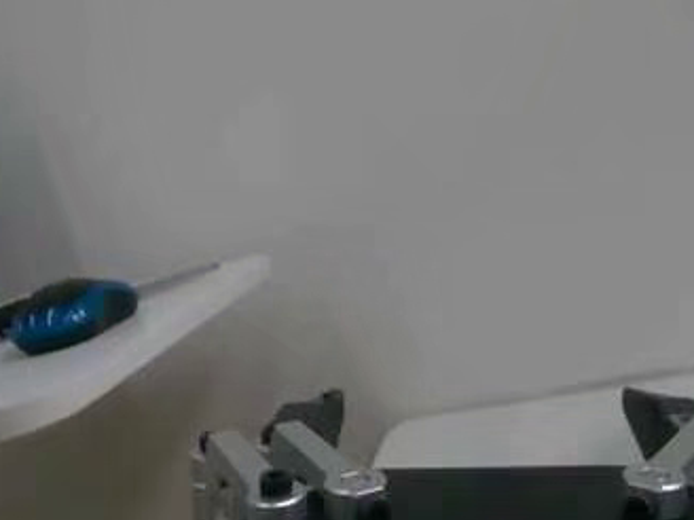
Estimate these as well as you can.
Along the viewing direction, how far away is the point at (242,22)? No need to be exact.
around 0.70m
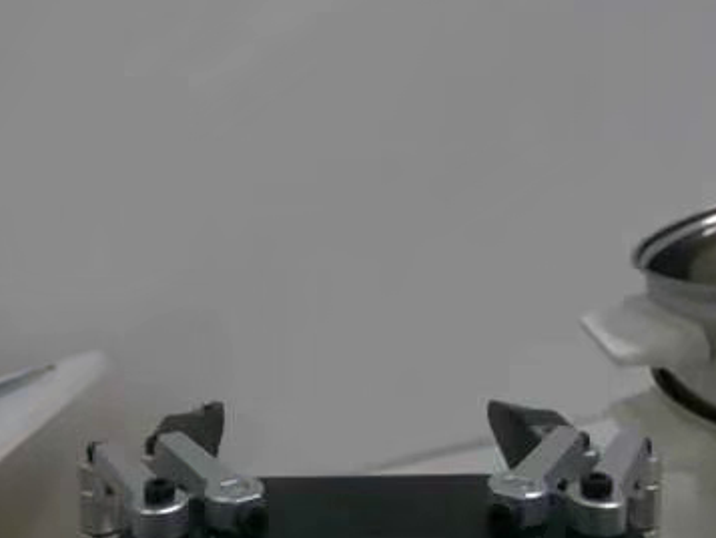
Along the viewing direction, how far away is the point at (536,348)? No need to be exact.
around 0.69m
